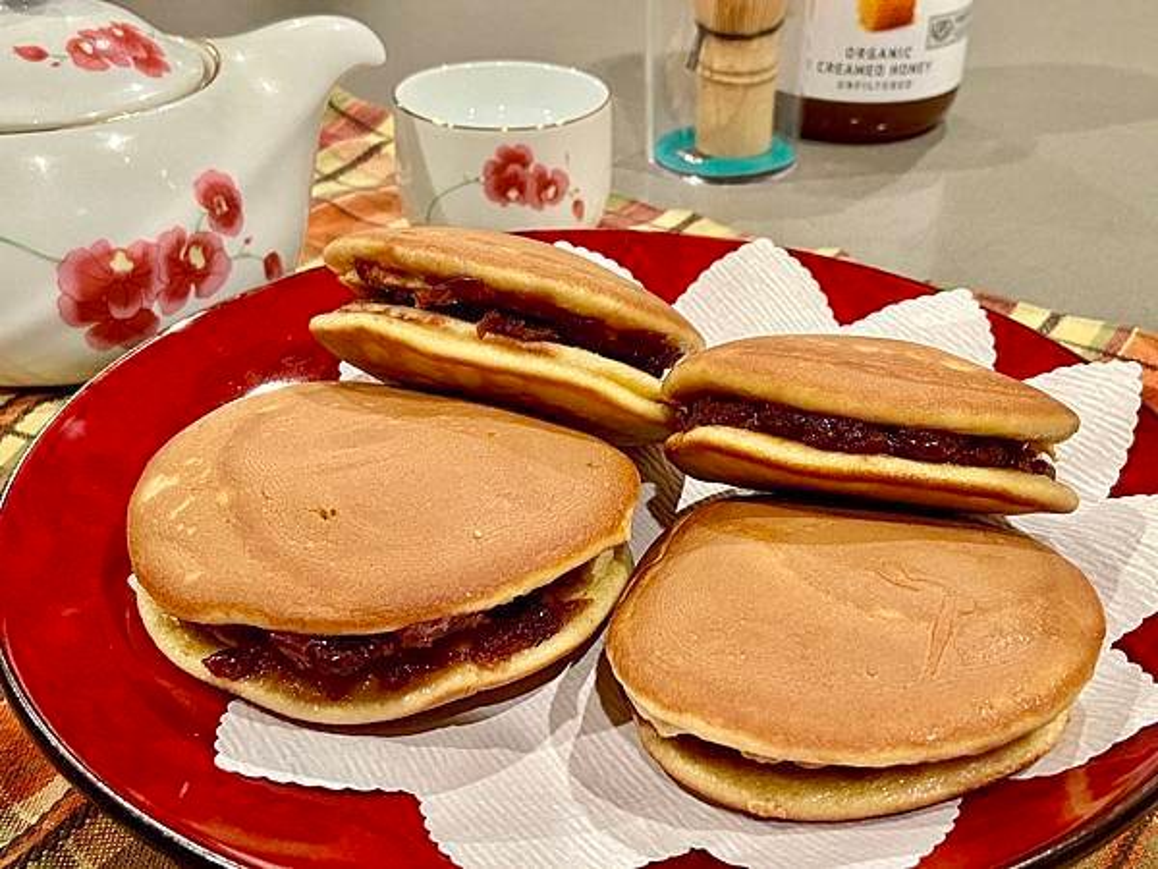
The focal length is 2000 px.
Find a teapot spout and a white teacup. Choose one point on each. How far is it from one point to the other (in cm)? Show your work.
Teapot spout: pixel (300, 55), depth ≈ 54.8 cm
White teacup: pixel (504, 145), depth ≈ 56.8 cm
Offset across the image ≈ 6.0 cm
Depth offset = 56.8 − 54.8 = 2.0 cm
Distance = √(offset across the image² + depth offset²) = √(6.0² + 2.0²) = 6.3 cm
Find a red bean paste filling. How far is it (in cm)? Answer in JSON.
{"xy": [396, 645], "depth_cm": 40.4}
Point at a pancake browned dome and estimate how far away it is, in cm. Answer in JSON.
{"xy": [375, 549], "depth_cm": 40.6}
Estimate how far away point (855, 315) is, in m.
0.51
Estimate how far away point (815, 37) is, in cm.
66.8
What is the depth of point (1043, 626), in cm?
39.6
